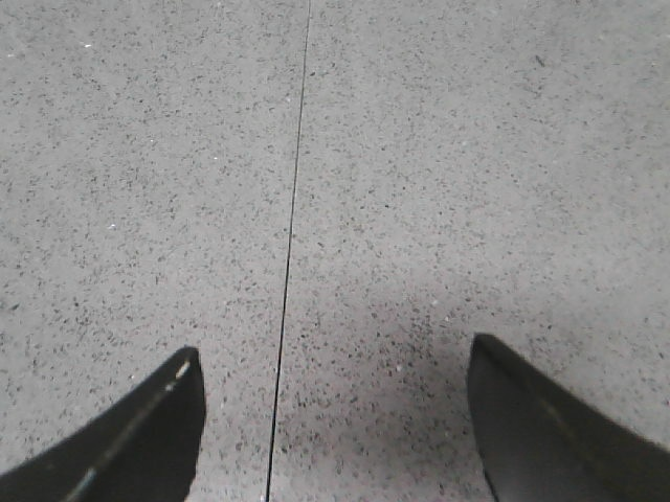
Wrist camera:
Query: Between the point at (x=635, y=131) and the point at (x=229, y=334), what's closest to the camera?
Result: The point at (x=229, y=334).
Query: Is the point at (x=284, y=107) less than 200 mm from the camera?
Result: No.
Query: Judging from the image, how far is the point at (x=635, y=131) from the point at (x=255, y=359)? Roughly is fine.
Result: 293 mm.
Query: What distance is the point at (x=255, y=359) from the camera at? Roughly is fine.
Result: 290 mm.
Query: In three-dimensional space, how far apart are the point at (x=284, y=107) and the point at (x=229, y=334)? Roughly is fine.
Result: 160 mm.
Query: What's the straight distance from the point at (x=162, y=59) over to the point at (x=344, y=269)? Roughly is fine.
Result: 203 mm.
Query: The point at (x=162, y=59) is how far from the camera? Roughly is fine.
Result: 370 mm.
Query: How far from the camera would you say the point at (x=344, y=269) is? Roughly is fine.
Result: 312 mm.
